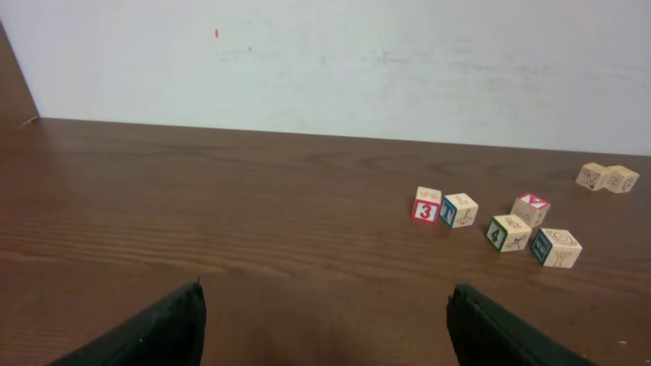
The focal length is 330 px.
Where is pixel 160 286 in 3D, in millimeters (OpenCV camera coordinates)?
(-156, 96, 306)

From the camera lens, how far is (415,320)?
287 millimetres

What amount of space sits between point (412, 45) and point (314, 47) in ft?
0.536

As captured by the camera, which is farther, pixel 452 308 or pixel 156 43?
pixel 156 43

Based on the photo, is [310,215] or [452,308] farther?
[310,215]

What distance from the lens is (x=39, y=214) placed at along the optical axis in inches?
15.48

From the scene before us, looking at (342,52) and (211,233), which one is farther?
(342,52)

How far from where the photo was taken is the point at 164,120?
25.59 inches

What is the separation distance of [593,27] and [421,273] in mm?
508

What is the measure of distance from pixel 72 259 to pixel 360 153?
415 millimetres

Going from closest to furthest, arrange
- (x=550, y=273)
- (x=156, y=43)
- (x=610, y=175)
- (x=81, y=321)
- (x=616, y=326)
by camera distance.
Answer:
(x=81, y=321) < (x=616, y=326) < (x=550, y=273) < (x=610, y=175) < (x=156, y=43)

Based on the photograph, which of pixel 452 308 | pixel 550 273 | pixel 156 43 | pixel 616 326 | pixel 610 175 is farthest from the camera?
pixel 156 43

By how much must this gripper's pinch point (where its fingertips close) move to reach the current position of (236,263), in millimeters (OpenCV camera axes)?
(-91, 48, 239)

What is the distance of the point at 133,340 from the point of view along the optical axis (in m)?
0.062

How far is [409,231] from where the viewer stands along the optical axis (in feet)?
1.289

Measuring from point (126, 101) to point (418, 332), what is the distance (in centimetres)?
65.2

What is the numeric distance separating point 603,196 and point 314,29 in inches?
20.12

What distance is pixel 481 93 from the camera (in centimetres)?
58.3

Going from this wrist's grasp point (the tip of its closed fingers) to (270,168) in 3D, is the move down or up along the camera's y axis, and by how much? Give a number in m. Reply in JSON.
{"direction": "up", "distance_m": 0.057}

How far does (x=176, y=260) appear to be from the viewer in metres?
0.335

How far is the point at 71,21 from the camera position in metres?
0.565

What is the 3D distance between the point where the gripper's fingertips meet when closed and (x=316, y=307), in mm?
213

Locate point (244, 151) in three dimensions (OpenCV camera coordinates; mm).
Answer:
(-140, -53, 556)

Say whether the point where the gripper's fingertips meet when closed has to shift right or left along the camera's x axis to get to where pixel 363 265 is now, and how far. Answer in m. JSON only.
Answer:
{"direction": "right", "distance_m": 0.038}

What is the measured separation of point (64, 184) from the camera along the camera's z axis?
17.84 inches

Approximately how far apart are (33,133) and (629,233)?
93.6 centimetres

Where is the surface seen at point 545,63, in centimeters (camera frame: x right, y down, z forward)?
(36.9, -20.3, 55.2)
